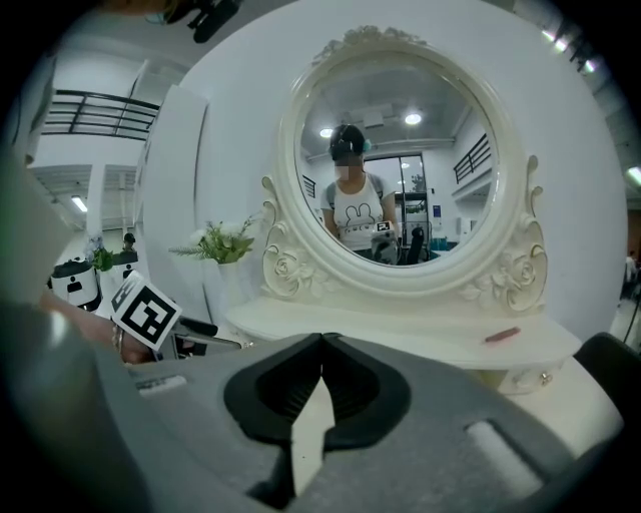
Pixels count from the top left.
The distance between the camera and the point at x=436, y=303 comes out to 0.236 meters.
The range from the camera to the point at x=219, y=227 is 0.368 meters.
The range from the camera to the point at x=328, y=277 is 0.325 meters.
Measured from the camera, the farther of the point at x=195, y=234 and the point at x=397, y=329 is the point at x=195, y=234.
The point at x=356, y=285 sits 0.289 meters from the camera.
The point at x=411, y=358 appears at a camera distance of 0.063 meters.
